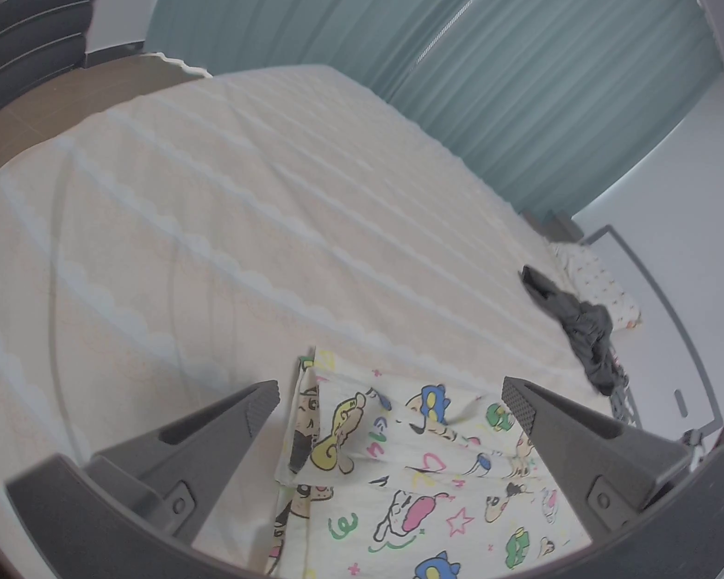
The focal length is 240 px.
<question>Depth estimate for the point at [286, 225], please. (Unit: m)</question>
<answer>I'd estimate 0.228 meters.</answer>
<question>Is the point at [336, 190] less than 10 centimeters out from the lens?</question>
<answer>no</answer>
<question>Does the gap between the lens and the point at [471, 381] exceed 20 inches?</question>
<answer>no</answer>
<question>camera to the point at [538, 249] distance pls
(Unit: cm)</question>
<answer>Depth: 93.6 centimeters.</answer>
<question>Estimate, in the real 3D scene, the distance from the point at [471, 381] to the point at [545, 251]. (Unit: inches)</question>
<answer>It comes to 47.6 inches.</answer>
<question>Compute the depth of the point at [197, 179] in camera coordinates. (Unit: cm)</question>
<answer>Roughly 19.5 centimeters.</answer>
